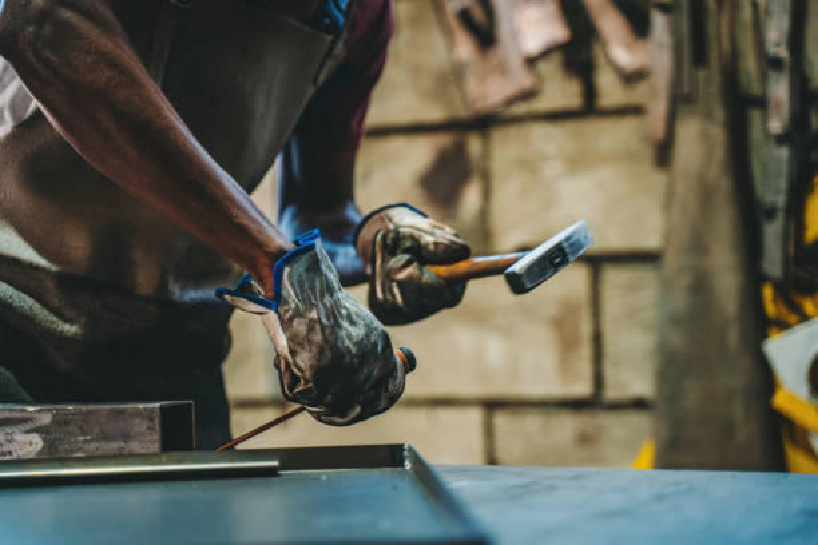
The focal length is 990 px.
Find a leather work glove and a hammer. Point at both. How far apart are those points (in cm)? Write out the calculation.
Leather work glove: at (322, 338), depth ≈ 93.9 cm
Hammer: at (524, 261), depth ≈ 101.8 cm
Offset in the image plane ≈ 21.4 cm
Depth offset = 101.8 − 93.9 = 7.9 cm
Total distance = √(offset in the image plane² + depth offset²) = √(21.4² + 7.9²) = 22.8 cm
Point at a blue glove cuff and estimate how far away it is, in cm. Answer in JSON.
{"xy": [277, 274], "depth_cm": 94.4}
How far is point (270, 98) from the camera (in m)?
1.168
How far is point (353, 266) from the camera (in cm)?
125.1
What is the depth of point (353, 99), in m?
1.355
